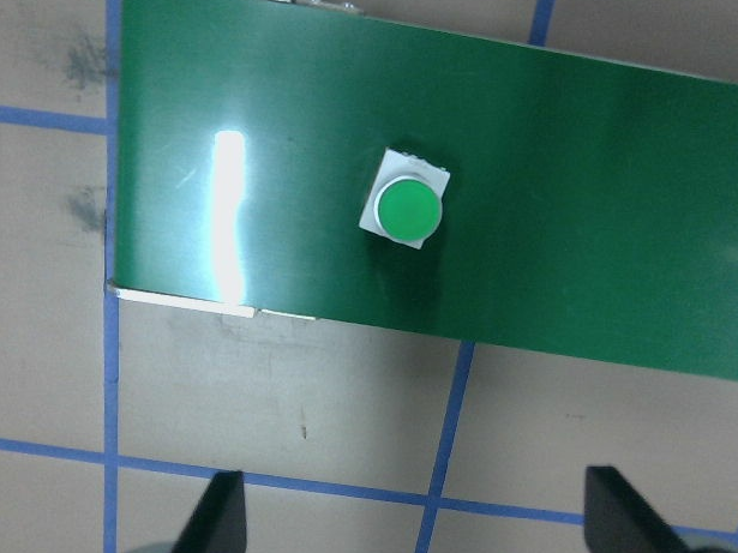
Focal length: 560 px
(1) How much distance separates the camera from the spot at pixel (395, 98), in cm? A rough figure will do. Leave out the unit.
Solution: 27
(2) need distance the button at pixel (406, 210) to the spot at pixel (303, 353)
(Unit: cm) A rough figure will do. Leave out the unit.
Solution: 16
(3) Which is farther from the spot the photo was taken from, the button at pixel (406, 210) or the spot at pixel (303, 353)?
Solution: spot at pixel (303, 353)
(4) depth from camera for the spot at pixel (527, 317)
(Unit: cm) A rough figure will do. Leave out the unit.
Solution: 30
(5) In this picture, how far from the camera is the spot at pixel (473, 299), in cm? A rough figure will do. Leave out the unit.
Solution: 29
(6) what depth is the spot at pixel (659, 246) at
(Unit: cm) A rough figure will do. Leave out the unit.
Solution: 29
(7) Please report the distance between the lens and the spot at pixel (700, 221). (Unit: cm) A rough figure will do. Leave out the unit.
Solution: 28
(8) Compute the norm of the vector from the spot at pixel (395, 98) to the spot at pixel (473, 299). (Unit: cm) A rough figure will do. Leave out the unit.
Solution: 11
